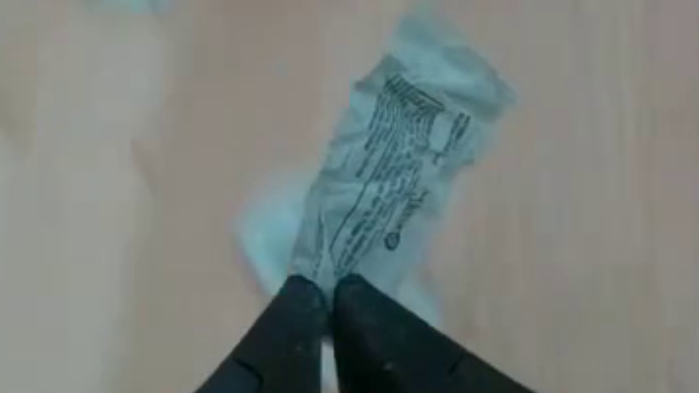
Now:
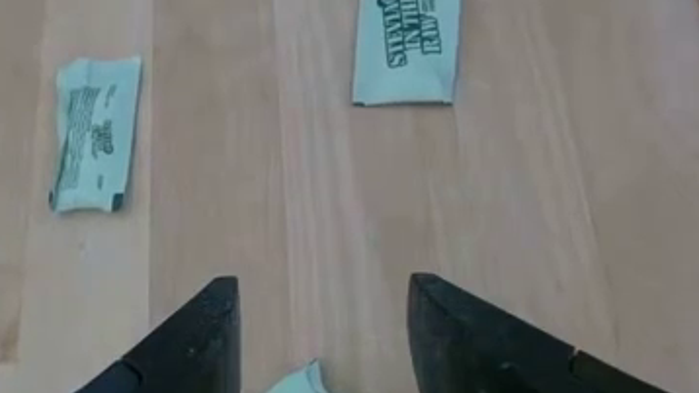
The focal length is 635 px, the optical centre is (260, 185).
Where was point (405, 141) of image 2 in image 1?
out of view
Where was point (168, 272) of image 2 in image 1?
[194, 78]
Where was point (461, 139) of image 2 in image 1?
out of view
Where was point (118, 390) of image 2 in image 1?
on the gripper
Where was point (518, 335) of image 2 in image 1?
on the gripper
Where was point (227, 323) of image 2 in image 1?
on the gripper
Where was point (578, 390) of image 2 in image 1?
on the gripper
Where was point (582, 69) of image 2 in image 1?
out of view
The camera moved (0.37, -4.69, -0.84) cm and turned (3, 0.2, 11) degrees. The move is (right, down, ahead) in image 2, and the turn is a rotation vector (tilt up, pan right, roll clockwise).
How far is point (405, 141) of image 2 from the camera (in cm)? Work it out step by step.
In image 1: out of view, so can't triangulate
Depth ≈ 20.6 cm
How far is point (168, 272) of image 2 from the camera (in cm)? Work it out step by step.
In image 1: (194, 78)
Lens distortion: small
Corrected for the turn = (194, 78) rotated by (-3, -0.2, -11) degrees = (176, 126)
Parallax in y = 126 - 272 = -146 px
Pixels from centre = 126 - 185 = -59 px
Depth = (focal length * move down - pixels from centre * move ahead) / parallax = (635 * (-4.69) - (-59) * (-0.84)) / (-146) = (-2978.15 - 49.56) / (-146) = -3027.71 / (-146) = 20.7 cm
